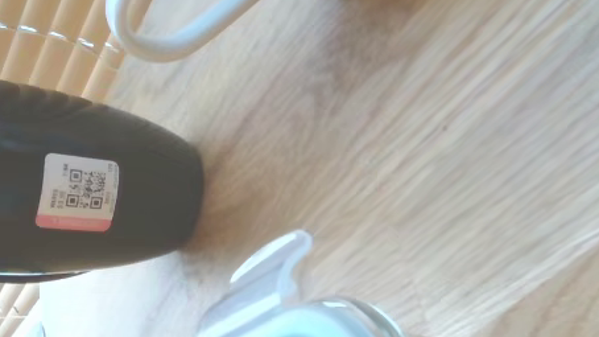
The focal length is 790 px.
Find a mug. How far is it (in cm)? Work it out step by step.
Location: (81, 187)
Opposite edges: (59, 276), (92, 104)
Size in the image = √((92 − 59)² + (276 − 104)²) = 175 px
Physical size ≈ 7.9 cm
Distance from the camera = focal length × physical size / size in the image = 790 × 7.9 / 175 = 35.7 cm
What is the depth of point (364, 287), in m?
0.263
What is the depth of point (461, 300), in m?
0.225
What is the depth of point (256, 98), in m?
0.345
